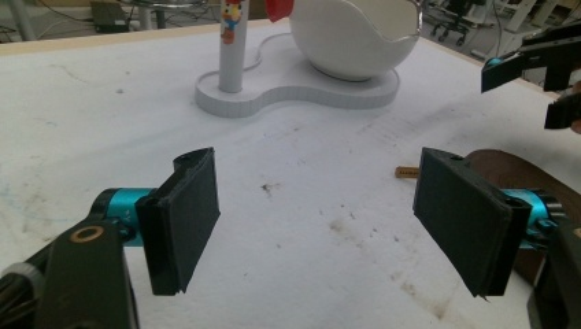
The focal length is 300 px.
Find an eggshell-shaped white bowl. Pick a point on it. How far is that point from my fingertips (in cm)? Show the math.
Where the fingertips would meet: pixel (315, 184), depth: about 11.4 cm
Eggshell-shaped white bowl: pixel (355, 36), depth: about 26.0 cm
Ahead = object depth - fingertip depth = 26.0 - 11.4 = 14.6 cm
Right of the fingertips: about 4.7 cm
Down from the fingertips: about -12.0 cm
Total distance = sqrt(ahead^2 + right^2 + down^2) = sqrt(14.6^2 + 4.7^2 + (-12.0)^2) = 19.5 cm
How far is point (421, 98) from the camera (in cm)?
35.9
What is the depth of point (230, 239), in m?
0.16
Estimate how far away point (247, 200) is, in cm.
18.6
